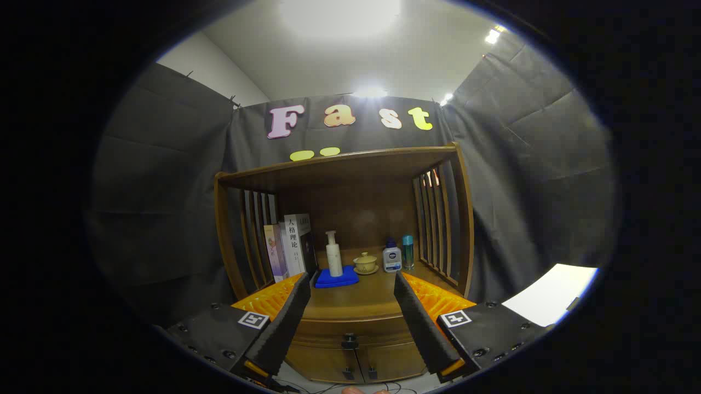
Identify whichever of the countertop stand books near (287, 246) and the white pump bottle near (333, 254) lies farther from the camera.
white pump bottle
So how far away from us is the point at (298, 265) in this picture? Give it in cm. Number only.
46.4
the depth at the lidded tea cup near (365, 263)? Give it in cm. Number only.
55.1
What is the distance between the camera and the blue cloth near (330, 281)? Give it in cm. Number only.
48.9
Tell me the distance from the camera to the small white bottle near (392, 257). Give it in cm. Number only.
55.6
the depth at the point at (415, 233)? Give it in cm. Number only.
65.3
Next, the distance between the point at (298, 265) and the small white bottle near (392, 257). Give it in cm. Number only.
29.8
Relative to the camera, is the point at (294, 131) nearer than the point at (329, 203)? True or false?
false
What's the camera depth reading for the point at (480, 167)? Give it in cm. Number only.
97.2
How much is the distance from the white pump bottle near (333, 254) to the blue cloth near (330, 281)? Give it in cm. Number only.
10.3
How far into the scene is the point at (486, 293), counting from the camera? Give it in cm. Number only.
73.2
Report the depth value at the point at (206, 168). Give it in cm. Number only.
77.5
